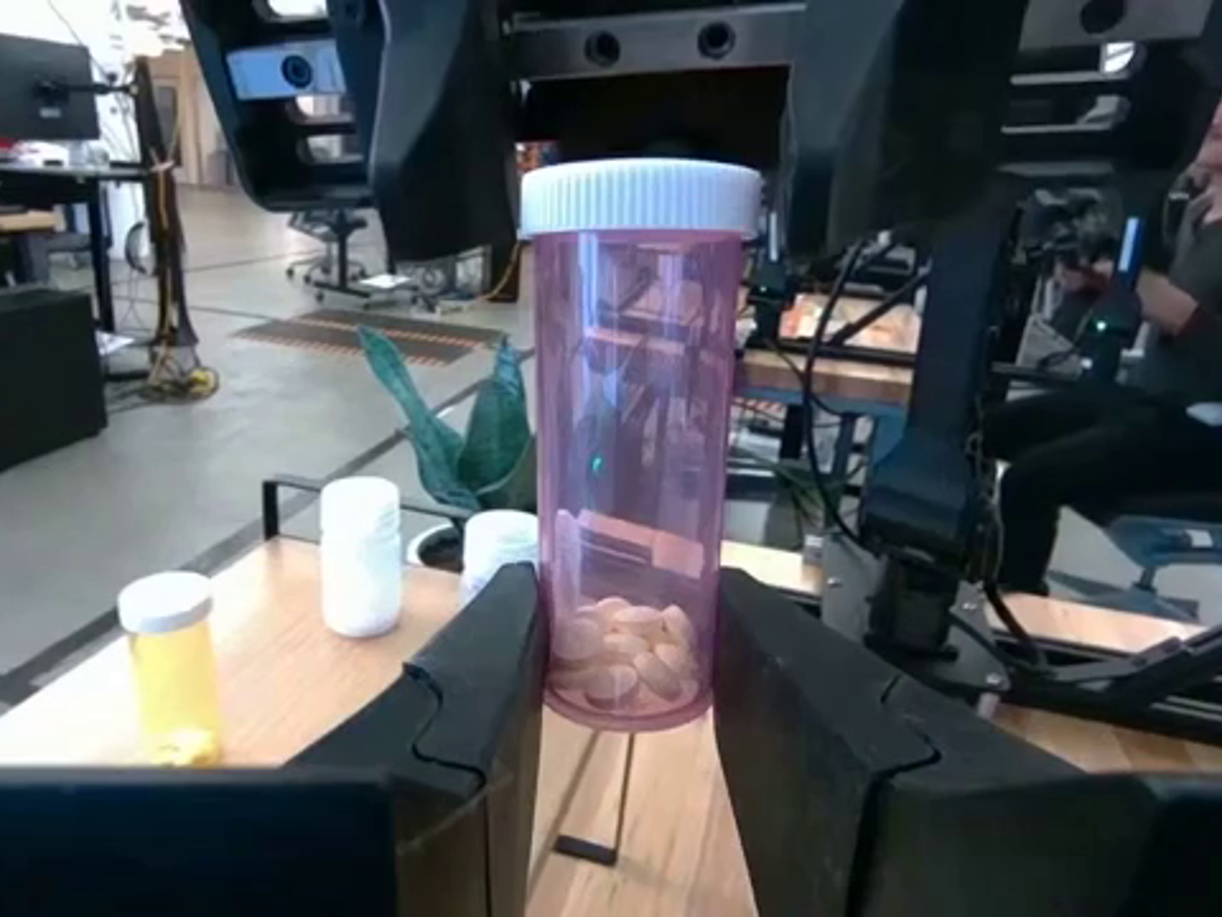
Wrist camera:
Q: I'm curious how long the pink bottle is. Give it in inches. Format: JSON
A: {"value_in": 2.5}
Q: How broad is the pink bottle? Give it in inches. Format: JSON
A: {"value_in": 0.8}
Q: Work out how far the pink bottle is from the camera's viewpoint. Give it in inches. Format: JSON
A: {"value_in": 3.6}
